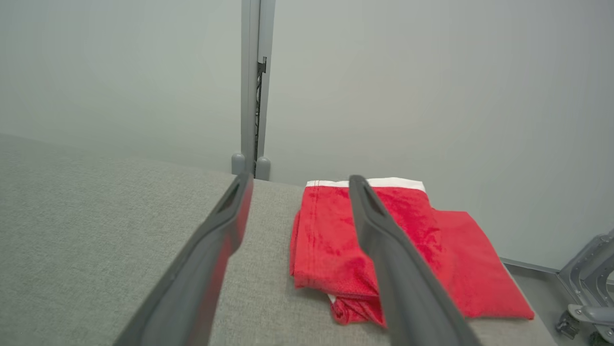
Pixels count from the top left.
Please report the distance between the lens and pixel (321, 216). No need to be exact.
Answer:
27 centimeters
Need the closer of the caster at (568, 325) and pixel (150, 210) to the camera.
Answer:
Pixel (150, 210)
Is pixel (487, 210) less than 50 centimeters away from where the picture was taken?
Answer:
No
